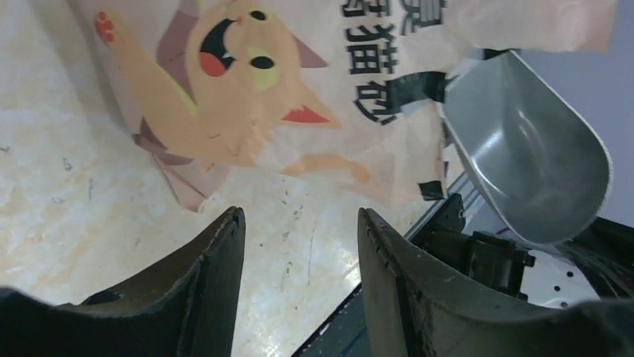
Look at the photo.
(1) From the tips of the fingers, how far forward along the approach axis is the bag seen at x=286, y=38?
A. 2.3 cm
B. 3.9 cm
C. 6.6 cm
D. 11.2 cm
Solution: D.
